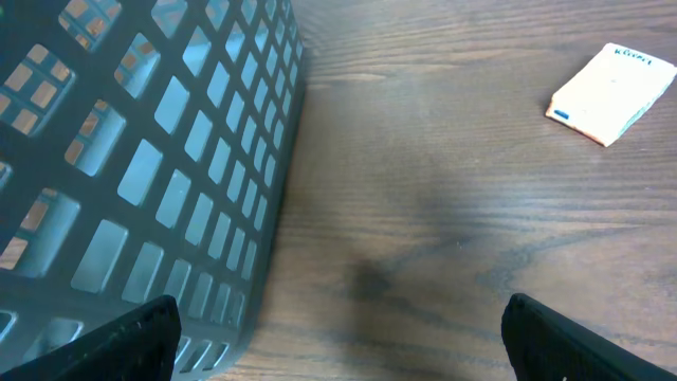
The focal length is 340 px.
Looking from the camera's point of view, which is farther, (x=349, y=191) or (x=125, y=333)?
(x=349, y=191)

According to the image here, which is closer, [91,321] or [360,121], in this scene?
[91,321]

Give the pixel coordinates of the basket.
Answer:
(159, 159)

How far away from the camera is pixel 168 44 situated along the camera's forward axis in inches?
5.74

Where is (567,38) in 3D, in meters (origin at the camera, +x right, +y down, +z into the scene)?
(0.215, -0.145, 0.322)

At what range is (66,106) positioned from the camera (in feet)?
0.338

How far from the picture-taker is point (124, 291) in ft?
0.422

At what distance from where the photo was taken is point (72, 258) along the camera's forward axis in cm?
10.6

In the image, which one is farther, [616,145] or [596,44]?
[596,44]

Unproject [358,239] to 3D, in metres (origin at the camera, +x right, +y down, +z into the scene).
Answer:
(0.014, 0.038, 0.273)

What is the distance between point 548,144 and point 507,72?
0.285 ft

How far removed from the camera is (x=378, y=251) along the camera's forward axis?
0.868ft

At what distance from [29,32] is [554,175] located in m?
0.302

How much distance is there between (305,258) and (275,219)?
0.041 meters

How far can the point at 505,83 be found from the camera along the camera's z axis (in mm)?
314

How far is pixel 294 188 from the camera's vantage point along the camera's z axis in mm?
310

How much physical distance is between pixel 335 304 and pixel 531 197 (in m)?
0.167

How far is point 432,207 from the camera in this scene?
0.890ft
